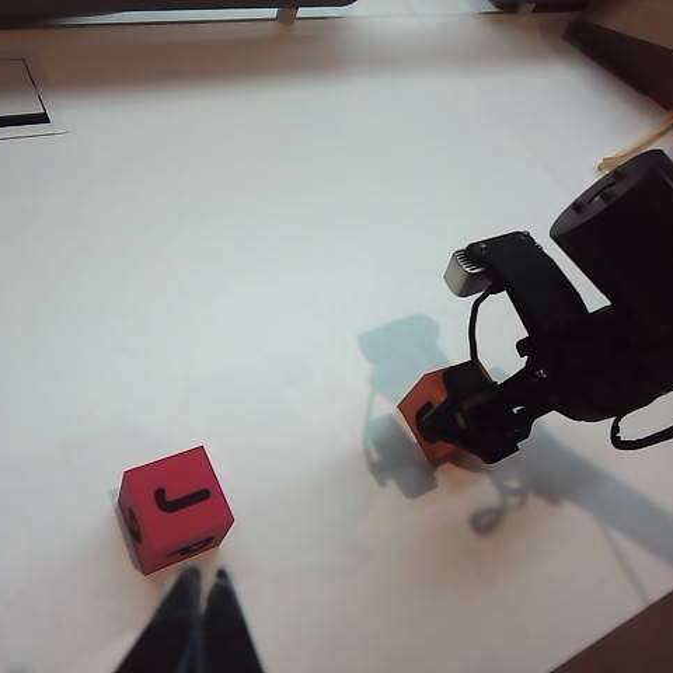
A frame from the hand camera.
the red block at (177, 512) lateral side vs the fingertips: left
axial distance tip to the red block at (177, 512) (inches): 8.3
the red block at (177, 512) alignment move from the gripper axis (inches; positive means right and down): (-1.8, 7.5)
